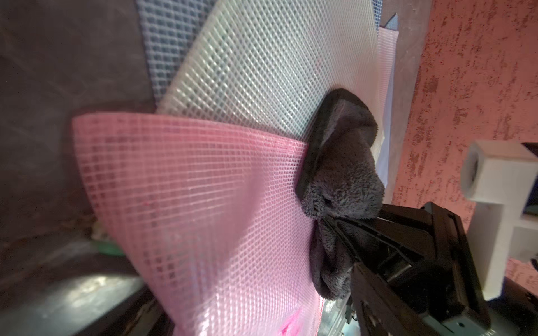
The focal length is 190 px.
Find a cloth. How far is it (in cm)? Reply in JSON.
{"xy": [341, 174], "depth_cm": 13.8}
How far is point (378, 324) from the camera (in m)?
0.077
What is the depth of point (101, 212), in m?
0.065
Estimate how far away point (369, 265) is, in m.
0.167
